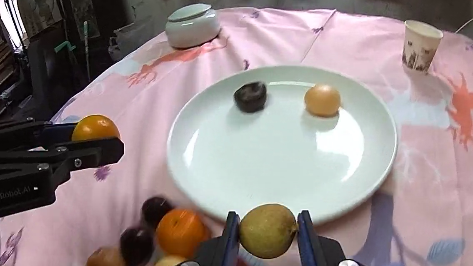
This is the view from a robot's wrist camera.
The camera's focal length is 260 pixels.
Grasp planning: width of the tan oval fruit at (267,229)?
=> roughly 0.025 m
Estimate the camera's range to the white plate.
=> roughly 0.285 m
Could you figure out which of the orange at (93,127) and the tan oval fruit at (267,229) is farther away?
=> the orange
